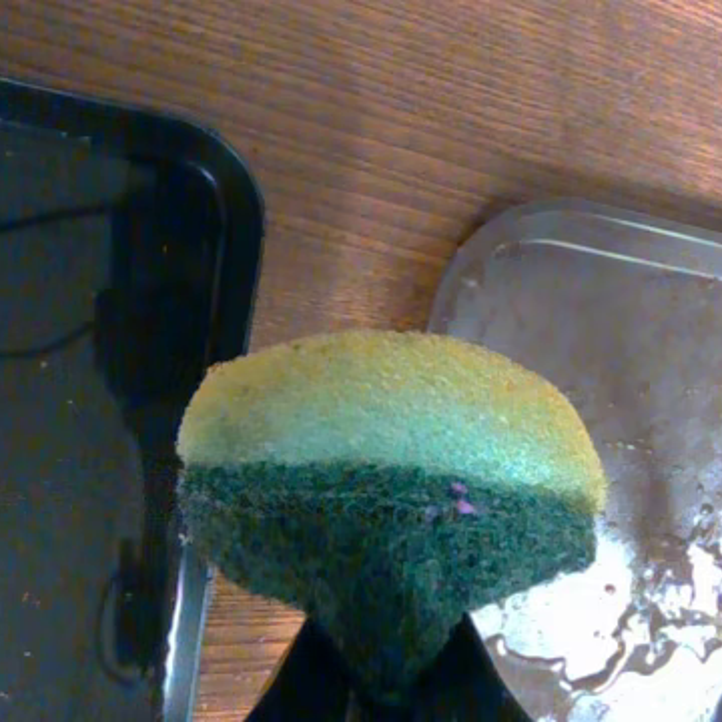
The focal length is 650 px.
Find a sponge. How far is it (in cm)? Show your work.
Pixel: (396, 484)
Edges: (288, 346), (478, 607)
Span in pixels = √((478 − 288)² + (607 − 346)²) = 323 px
Physical span ≈ 4.0 cm
Depth = focal length × physical span / span in pixels = 650 × 4.0 / 323 = 8.0 cm
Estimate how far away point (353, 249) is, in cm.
22.0
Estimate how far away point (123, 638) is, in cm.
22.2
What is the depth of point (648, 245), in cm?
24.7
